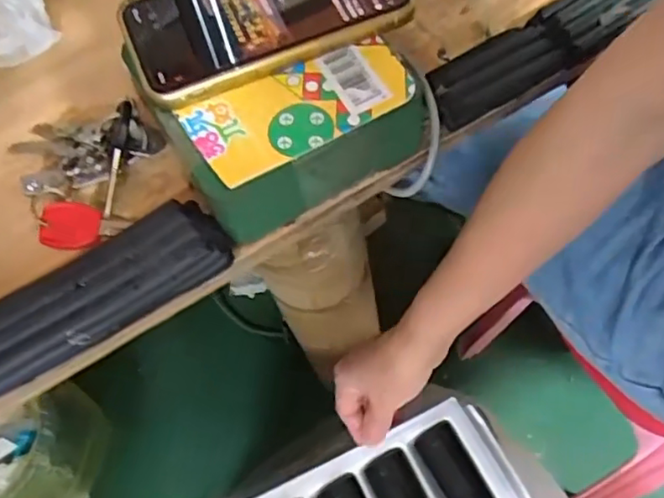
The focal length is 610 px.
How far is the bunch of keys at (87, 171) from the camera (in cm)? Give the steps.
Endpoints: (22, 189), (165, 144)
Physical span ≈ 8.6 cm
Apparent span = √((165 - 22)² + (189 - 144)²) = 150 px
Distance from the camera = focal length × physical span / apparent span = 610 × 8.6 / 150 = 35.0 cm
